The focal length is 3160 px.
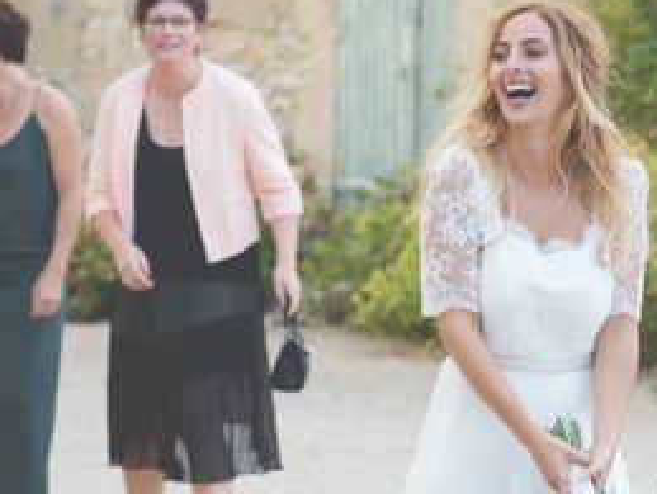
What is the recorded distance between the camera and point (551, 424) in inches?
209

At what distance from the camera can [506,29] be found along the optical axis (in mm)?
5377

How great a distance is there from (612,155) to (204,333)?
2981mm

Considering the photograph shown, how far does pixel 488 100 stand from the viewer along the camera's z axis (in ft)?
17.7

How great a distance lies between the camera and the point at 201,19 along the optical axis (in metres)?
8.20

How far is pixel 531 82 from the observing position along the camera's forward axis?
532 centimetres

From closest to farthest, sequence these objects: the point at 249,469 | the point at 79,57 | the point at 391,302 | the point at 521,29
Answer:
the point at 521,29
the point at 249,469
the point at 391,302
the point at 79,57

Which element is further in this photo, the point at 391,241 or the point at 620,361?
the point at 391,241

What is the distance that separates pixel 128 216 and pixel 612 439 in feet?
10.3

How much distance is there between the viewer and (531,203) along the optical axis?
5377 millimetres

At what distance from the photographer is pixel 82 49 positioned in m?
17.1

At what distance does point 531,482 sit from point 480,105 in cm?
65

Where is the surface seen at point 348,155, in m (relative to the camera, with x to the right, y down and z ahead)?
(0.10, -0.45, 15.60)

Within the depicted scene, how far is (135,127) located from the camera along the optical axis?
8242 mm

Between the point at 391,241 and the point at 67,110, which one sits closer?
the point at 67,110

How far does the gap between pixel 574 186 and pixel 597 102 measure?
148 millimetres

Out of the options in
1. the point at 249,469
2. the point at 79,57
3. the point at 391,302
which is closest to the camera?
the point at 249,469

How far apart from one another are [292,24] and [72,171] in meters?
7.16

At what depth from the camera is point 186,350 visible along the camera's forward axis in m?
8.20

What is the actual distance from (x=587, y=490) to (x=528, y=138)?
0.61m

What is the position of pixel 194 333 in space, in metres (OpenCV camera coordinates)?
(-0.35, 0.22, 8.20)

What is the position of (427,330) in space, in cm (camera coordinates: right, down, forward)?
(44, 37, 1419)

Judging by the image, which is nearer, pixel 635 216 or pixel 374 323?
pixel 635 216
